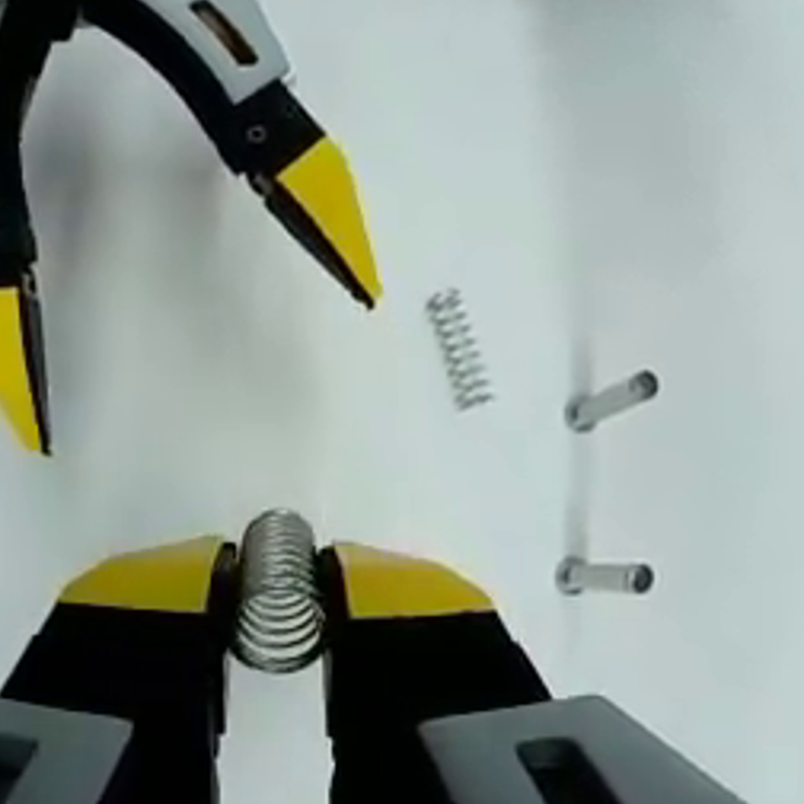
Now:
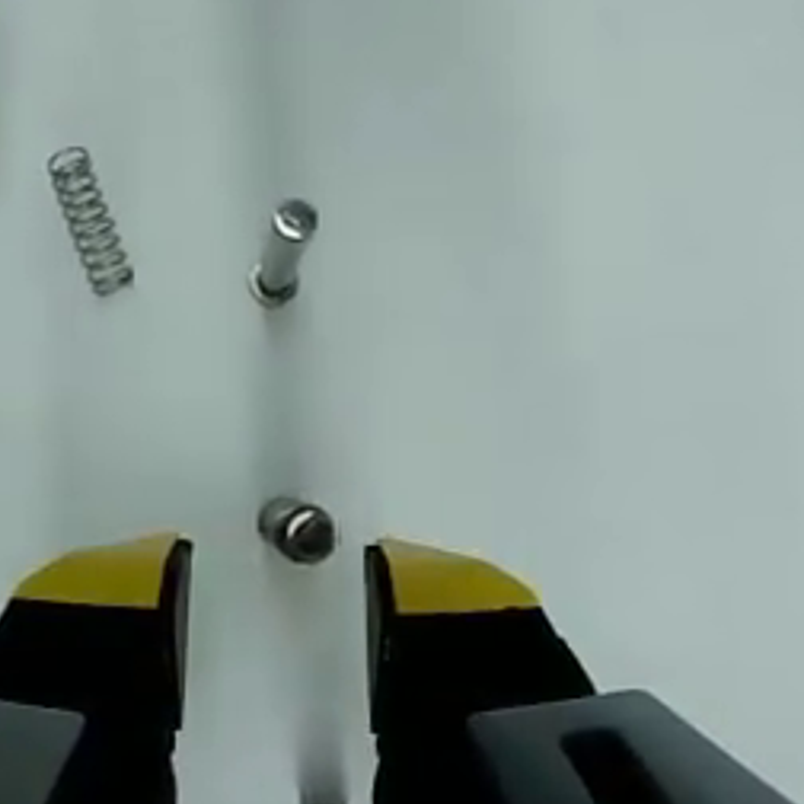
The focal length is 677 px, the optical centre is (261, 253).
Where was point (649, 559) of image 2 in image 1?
[782, 649]
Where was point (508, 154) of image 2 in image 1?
[738, 334]
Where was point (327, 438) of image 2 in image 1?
[603, 539]
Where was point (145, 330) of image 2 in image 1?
[490, 444]
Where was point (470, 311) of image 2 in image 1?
[703, 453]
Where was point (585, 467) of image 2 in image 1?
[756, 576]
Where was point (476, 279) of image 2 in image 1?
[709, 430]
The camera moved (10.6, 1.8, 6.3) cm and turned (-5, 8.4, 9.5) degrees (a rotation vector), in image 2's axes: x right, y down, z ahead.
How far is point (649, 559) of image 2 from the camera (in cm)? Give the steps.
Match in image 1: (782, 649)
Lens distortion: too large to triangulate
Estimated depth ≈ 20.7 cm
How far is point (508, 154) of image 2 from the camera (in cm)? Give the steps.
Match in image 1: (738, 334)
Lens distortion: too large to triangulate
Estimated depth ≈ 25.9 cm
